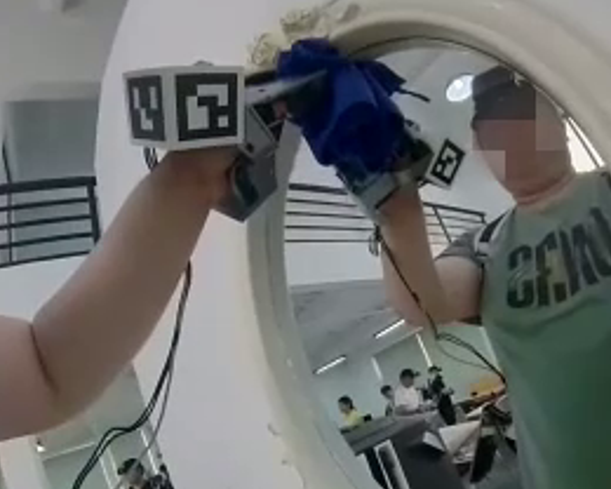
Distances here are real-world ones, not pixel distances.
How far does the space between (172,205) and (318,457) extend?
1.161ft

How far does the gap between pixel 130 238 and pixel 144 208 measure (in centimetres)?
3.0

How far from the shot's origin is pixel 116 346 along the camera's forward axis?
1.060 feet

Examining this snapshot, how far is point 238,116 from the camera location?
0.304 metres

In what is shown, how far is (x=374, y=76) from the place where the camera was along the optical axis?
14.21 inches

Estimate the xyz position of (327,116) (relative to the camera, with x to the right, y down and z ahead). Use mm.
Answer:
(21, -130, 373)

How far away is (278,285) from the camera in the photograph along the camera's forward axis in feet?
1.719

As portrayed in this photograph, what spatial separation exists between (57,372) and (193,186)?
223 mm

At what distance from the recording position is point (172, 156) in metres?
0.333

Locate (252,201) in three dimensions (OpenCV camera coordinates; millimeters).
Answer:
(-53, -44, 371)

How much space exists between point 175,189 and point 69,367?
0.198 meters

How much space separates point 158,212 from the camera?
0.330 m

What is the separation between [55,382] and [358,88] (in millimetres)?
409

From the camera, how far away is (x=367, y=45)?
354 millimetres

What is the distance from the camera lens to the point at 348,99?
0.354 metres

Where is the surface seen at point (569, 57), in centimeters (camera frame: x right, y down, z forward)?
(14.7, -12.2, 17.9)

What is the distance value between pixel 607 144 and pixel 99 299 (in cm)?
39.7

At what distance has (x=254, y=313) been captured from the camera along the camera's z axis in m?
0.504
